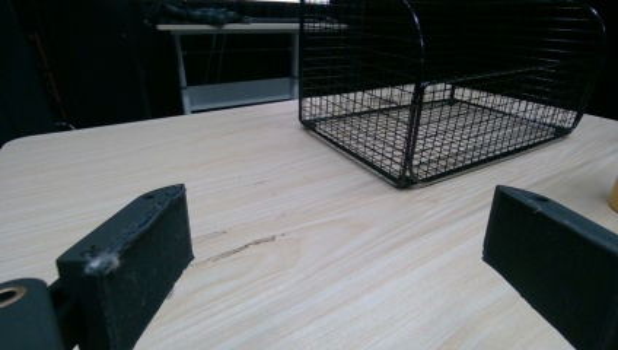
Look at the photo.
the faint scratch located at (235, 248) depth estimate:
222 mm
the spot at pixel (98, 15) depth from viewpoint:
1446 mm
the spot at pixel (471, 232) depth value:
242 mm
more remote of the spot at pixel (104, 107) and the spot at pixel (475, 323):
the spot at pixel (104, 107)
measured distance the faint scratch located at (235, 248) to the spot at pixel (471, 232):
177 mm
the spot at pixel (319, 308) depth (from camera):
178 mm
